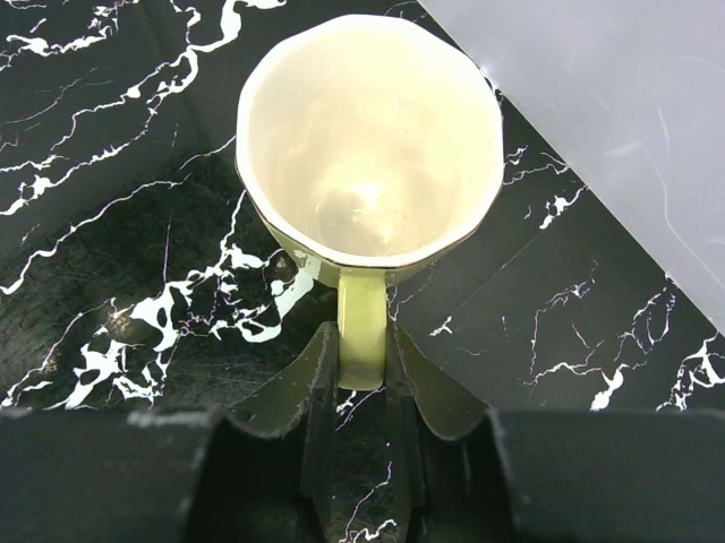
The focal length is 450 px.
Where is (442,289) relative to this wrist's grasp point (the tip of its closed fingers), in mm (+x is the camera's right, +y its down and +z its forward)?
(44, -12, 100)

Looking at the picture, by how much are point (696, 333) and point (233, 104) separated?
308 millimetres

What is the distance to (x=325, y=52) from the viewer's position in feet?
0.446

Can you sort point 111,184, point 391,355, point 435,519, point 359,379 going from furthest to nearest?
point 111,184, point 359,379, point 391,355, point 435,519

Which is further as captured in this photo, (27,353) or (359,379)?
(27,353)

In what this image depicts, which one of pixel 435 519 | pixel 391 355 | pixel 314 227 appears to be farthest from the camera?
pixel 314 227

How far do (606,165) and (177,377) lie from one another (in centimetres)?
26.2

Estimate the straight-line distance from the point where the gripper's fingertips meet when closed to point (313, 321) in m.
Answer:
0.090

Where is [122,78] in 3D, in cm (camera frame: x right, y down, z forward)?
(-13.6, -11.0, 24.4)

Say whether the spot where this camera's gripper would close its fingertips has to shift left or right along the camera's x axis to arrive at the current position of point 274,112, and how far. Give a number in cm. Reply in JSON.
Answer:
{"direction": "left", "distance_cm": 2.8}

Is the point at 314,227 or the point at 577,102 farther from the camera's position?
the point at 577,102

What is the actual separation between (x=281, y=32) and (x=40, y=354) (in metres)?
0.219

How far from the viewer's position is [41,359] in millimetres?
212

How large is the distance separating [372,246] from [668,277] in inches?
8.06

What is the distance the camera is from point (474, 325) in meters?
0.248

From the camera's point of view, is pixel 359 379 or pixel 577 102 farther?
pixel 577 102

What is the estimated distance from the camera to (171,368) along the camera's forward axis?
22.0 cm

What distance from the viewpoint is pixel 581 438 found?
0.033m

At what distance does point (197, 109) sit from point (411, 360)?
8.21 inches

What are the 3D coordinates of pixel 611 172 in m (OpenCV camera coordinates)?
(0.142, -0.060, 0.255)

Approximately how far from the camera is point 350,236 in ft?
0.622

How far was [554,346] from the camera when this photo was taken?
0.253m

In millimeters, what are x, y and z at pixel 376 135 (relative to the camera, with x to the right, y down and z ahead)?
(4, -53, 165)

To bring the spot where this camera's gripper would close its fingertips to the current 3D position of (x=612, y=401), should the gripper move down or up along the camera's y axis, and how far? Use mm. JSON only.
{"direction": "down", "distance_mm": 52}

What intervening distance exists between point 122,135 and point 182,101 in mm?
37

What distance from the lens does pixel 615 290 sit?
26.6 cm

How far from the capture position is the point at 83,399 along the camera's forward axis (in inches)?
8.33
